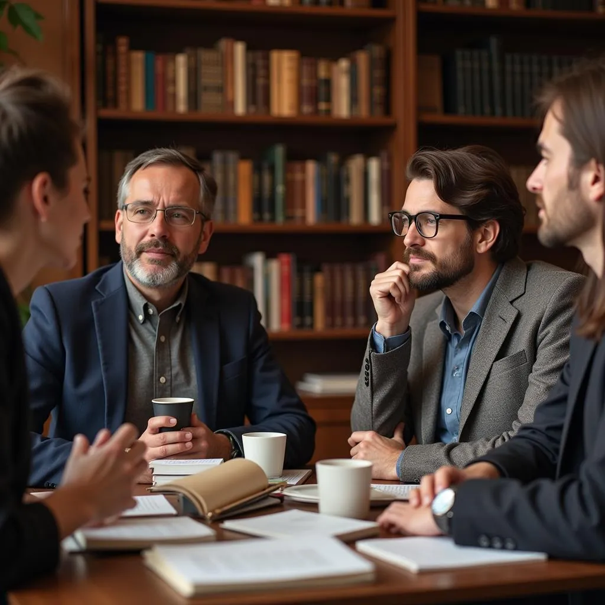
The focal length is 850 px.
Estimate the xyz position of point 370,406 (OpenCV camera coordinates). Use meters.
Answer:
(0.18, 0.28, 2.26)

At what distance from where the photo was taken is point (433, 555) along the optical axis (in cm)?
120

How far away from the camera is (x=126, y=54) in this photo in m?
3.52

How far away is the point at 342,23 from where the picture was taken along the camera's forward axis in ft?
12.7

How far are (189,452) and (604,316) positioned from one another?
0.93 metres

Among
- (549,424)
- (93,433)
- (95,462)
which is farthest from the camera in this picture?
(93,433)

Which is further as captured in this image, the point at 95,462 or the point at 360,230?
the point at 360,230

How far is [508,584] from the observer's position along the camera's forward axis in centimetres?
109

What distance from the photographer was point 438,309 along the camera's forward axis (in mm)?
2453

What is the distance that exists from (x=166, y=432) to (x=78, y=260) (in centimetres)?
184

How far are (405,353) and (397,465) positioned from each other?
462 millimetres

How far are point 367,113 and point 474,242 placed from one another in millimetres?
1624

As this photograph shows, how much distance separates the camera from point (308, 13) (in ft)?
12.1

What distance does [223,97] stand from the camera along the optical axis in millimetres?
3658

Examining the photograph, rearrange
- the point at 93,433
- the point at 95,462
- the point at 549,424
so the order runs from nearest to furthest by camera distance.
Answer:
the point at 95,462
the point at 549,424
the point at 93,433

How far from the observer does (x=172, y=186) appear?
7.88 feet

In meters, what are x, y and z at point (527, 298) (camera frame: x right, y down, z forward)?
(0.57, -0.01, 2.17)

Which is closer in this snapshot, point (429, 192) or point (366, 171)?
point (429, 192)

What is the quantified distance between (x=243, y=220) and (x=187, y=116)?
500 mm

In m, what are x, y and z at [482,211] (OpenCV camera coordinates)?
(0.49, -0.25, 2.33)

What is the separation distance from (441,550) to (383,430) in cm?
103

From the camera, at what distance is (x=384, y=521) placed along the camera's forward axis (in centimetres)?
137

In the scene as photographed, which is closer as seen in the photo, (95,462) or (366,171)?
(95,462)
